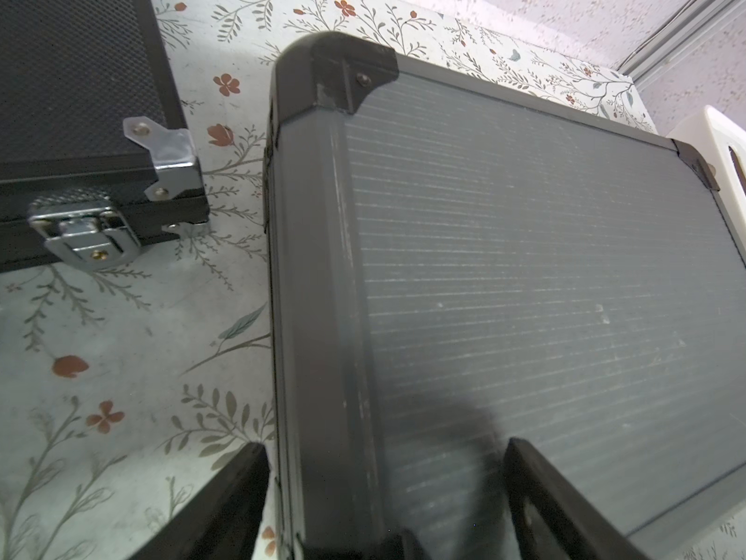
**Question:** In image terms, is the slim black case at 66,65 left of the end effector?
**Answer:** yes

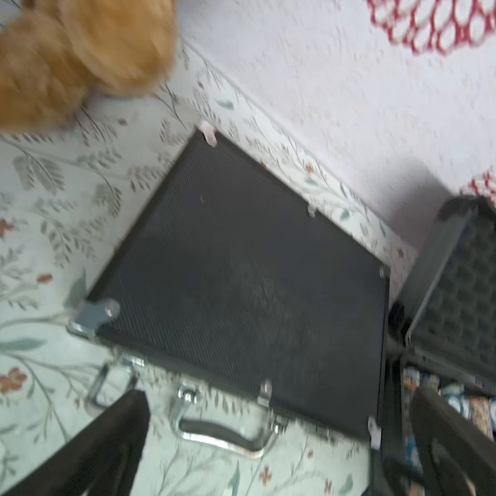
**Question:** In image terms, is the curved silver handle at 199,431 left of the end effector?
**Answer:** yes

